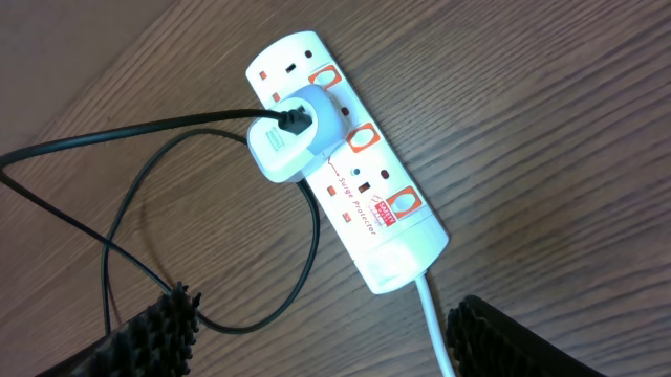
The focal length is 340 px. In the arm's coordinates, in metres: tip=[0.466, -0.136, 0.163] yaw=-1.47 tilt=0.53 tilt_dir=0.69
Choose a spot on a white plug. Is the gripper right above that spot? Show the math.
White plug: pixel (289, 153)
Spot straight below the gripper: (399, 239)
Error right in the image ≈ -0.070 m
Error up in the image ≈ 0.058 m
Image right, in the arm's axes = (cos(yaw), sin(yaw)) = (cos(-1.47), sin(-1.47)) = (0.101, -0.995)
Image up, in the arm's axes = (-sin(yaw), cos(yaw)) = (0.995, 0.101)
Move = error right × image right + error up × image up = -0.070 × (0.101, -0.995) + 0.058 × (0.995, 0.101) = (0.051, 0.076) m
New position = tip + move = (0.466, -0.136) + (0.051, 0.076) = (0.517, -0.060) m
Length of the move = √(0.051² + 0.076²) = 0.092 m
Lined up (within 0.02 m)? 0.092 ≥ 0.02, so no
